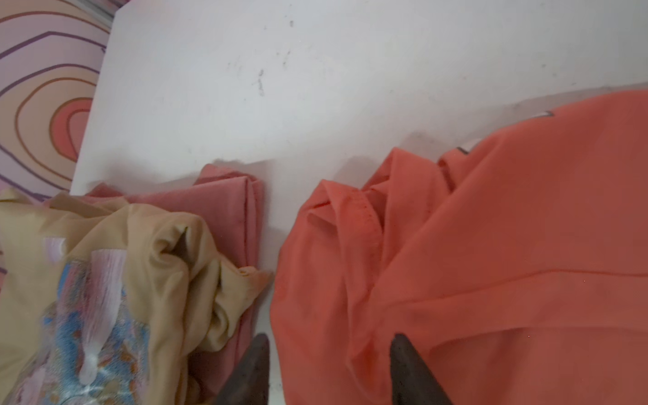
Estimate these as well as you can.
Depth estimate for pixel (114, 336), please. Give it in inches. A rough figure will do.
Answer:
8 inches
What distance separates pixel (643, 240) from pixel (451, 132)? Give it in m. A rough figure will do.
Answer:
0.08 metres
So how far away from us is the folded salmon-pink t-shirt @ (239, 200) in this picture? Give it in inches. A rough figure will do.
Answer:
8 inches
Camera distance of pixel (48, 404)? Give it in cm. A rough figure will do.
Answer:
19 centimetres
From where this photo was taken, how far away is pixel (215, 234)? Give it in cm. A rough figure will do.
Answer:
20 centimetres
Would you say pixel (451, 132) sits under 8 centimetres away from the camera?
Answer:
no
